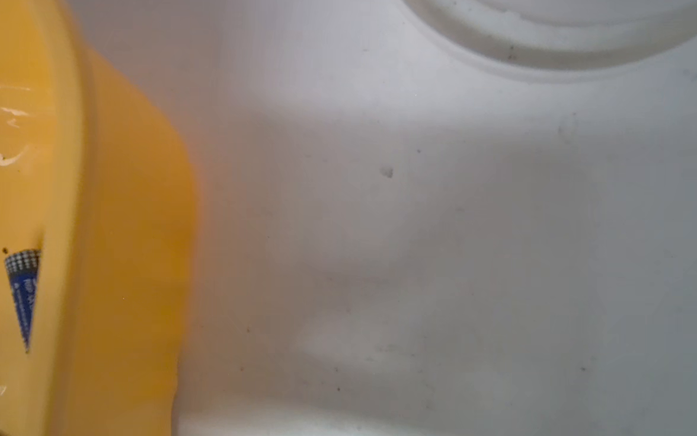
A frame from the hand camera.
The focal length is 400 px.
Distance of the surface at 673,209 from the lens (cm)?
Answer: 12
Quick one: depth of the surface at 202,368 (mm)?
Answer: 128
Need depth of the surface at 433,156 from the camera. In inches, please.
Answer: 5
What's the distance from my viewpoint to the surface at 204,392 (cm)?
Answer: 13
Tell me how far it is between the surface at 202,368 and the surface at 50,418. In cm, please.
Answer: 6
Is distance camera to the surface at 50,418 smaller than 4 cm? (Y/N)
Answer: N
